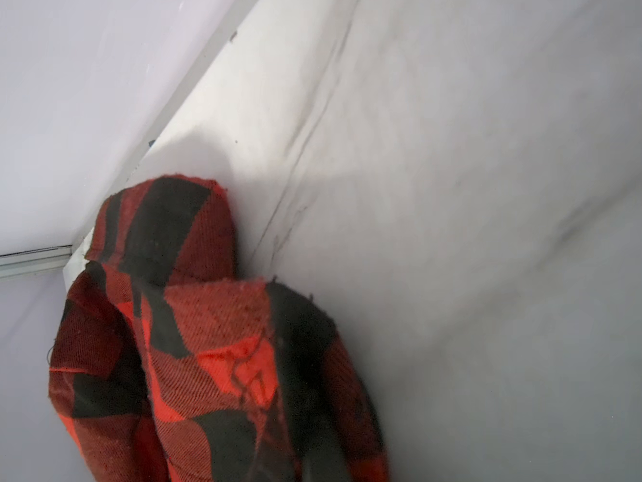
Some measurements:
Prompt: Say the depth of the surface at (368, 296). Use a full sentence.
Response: The distance between the lens and the surface at (368, 296) is 8.4 cm.

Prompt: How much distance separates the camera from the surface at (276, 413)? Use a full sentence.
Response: Along the camera's viewing axis, the surface at (276, 413) is 7.9 cm out.

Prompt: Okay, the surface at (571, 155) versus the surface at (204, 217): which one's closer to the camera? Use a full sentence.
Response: Of the surface at (571, 155) and the surface at (204, 217), the camera is closer to the surface at (571, 155).

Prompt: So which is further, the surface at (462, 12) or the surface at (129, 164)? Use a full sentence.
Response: Measured from the camera, the farther of the surface at (462, 12) and the surface at (129, 164) is the surface at (129, 164).

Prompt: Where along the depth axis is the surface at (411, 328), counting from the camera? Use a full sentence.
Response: The distance between the lens and the surface at (411, 328) is 7.7 cm.

